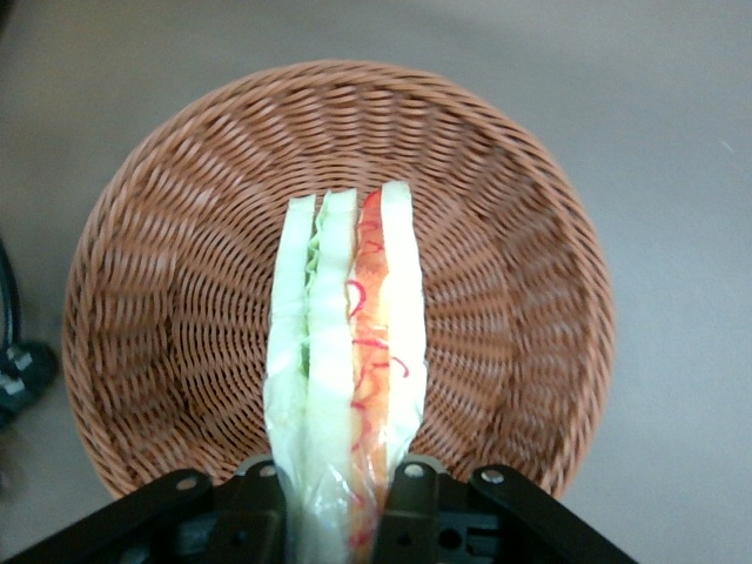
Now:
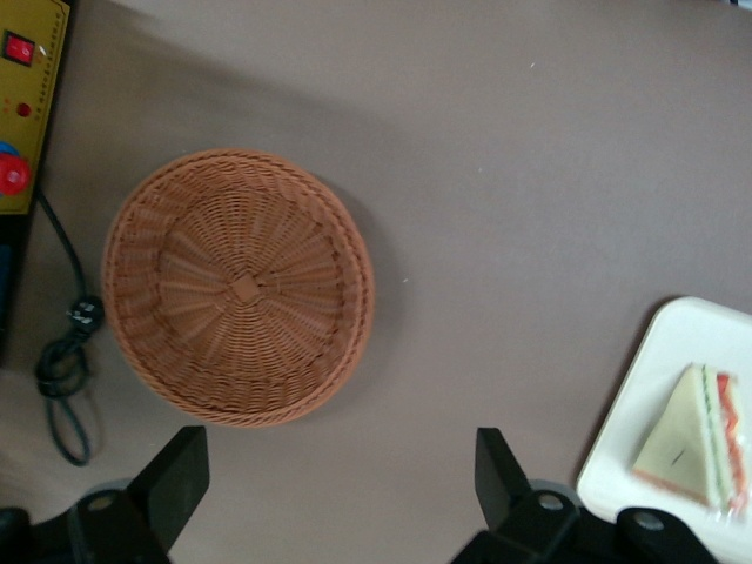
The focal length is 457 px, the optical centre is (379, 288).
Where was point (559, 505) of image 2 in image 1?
on the gripper
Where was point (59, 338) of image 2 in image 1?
out of view
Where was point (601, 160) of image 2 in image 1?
out of view
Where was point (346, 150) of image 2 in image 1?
[515, 106]
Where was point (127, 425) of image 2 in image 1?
out of view
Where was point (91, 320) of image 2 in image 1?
[22, 386]
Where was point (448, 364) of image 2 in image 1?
[675, 463]
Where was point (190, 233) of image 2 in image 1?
[242, 226]
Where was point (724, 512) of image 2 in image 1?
out of view
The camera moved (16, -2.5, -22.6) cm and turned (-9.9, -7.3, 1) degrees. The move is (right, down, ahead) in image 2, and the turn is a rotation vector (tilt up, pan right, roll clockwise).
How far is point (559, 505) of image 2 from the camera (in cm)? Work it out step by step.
Match in image 1: it moves with the camera, so can't triangulate
Depth ≈ 10.1 cm
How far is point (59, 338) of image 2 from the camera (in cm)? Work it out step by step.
Match in image 1: out of view, so can't triangulate
Depth ≈ 56.5 cm
